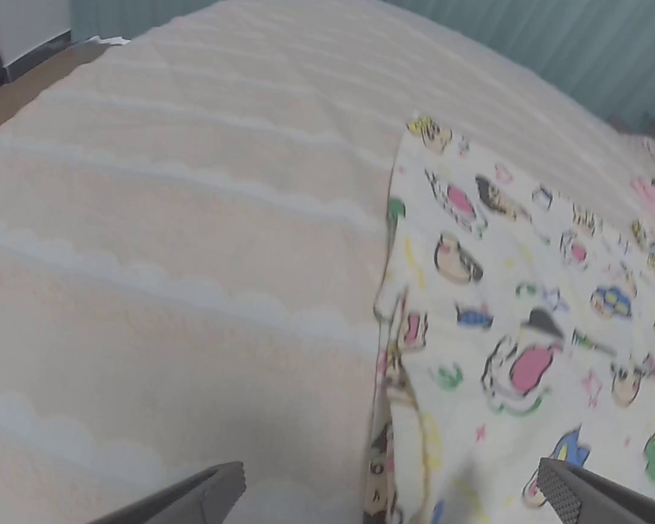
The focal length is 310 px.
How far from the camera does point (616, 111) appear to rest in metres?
1.234

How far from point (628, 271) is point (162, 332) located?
43.8 centimetres

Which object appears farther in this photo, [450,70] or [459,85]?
[450,70]

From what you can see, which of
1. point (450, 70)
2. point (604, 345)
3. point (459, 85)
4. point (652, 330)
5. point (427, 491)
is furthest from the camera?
point (450, 70)

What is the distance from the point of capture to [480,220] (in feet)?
0.747

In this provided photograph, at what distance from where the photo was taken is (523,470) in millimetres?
103

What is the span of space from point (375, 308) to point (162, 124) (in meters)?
0.212

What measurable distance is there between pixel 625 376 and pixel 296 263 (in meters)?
0.239

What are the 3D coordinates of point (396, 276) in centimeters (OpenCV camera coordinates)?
(3.7, 0.7, 16.7)

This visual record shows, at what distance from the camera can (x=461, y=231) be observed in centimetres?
21.2

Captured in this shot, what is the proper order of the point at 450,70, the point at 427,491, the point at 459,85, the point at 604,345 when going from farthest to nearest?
1. the point at 450,70
2. the point at 459,85
3. the point at 604,345
4. the point at 427,491

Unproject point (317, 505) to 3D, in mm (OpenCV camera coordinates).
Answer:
(-7, 88, 94)

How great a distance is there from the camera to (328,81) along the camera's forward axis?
32.9 centimetres

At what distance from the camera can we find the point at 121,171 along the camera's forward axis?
18.9 cm

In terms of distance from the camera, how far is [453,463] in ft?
0.330

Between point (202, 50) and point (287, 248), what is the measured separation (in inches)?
12.66

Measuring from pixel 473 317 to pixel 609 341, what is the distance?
145 millimetres

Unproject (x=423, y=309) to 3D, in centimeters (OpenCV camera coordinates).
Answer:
(4.8, 2.3, 15.1)

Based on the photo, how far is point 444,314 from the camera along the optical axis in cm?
15.0

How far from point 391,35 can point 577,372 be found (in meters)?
0.686

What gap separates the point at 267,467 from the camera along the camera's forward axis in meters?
0.101

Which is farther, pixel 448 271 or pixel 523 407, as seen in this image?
pixel 448 271

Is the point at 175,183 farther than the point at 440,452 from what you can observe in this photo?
Yes
